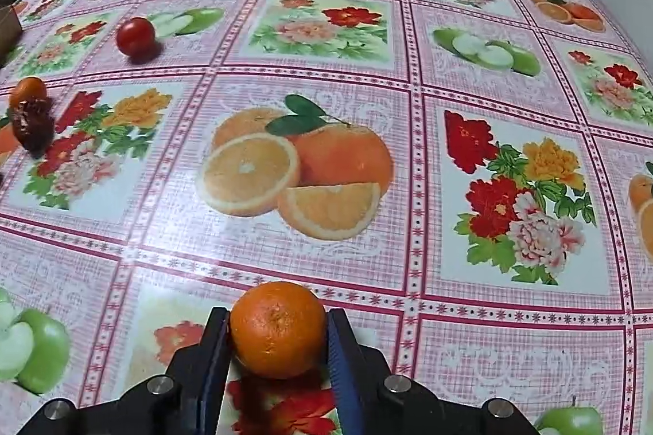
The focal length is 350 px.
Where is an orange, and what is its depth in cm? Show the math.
Position in the image: (277, 322)
Edges: (275, 282), (279, 379)
Size in the image = sqrt((279 - 275)^2 + (379 - 282)^2) = 97 px
Actual size: about 3.2 cm
Distance from the camera = focal length * actual size / size in the image = 350 * 3.2 / 97 = 11.5 cm
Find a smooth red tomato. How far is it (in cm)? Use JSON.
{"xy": [137, 32], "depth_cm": 20.5}
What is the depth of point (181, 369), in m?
0.084
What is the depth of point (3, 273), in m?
0.155
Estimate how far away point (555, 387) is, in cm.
10.3
